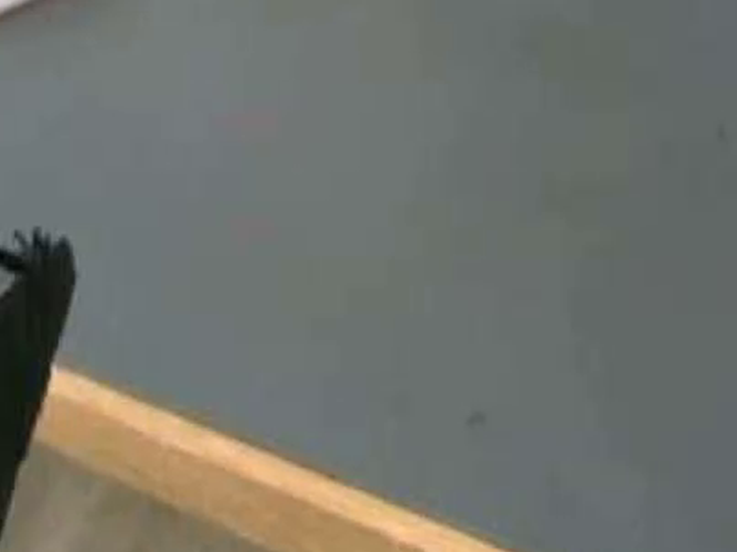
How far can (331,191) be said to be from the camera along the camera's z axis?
339 mm

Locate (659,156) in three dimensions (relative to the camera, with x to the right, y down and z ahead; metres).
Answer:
(0.108, -0.034, 0.331)

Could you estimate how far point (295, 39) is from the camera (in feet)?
1.404

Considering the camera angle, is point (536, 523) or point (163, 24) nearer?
point (536, 523)

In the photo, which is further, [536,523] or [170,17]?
[170,17]

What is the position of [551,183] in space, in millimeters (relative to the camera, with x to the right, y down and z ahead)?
(67, -26, 328)

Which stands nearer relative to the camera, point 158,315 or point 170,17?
point 158,315

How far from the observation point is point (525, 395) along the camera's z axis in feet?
0.850

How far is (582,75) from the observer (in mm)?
376

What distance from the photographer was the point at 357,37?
1.381 feet

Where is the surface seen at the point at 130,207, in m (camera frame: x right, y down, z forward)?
(-0.092, -0.021, 0.345)

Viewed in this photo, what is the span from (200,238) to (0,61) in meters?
0.183

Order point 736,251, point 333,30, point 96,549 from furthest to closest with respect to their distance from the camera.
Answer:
point 96,549
point 333,30
point 736,251

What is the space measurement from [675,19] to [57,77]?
0.953 ft

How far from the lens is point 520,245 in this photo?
1.000ft

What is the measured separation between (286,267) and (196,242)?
0.038 meters

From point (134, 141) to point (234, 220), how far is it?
0.241 feet

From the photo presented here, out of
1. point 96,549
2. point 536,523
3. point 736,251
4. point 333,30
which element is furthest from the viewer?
point 96,549

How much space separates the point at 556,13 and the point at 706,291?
17.0 centimetres

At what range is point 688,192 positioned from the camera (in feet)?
1.035

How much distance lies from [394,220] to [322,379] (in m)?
0.067

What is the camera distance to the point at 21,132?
394mm

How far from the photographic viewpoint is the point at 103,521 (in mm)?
1417
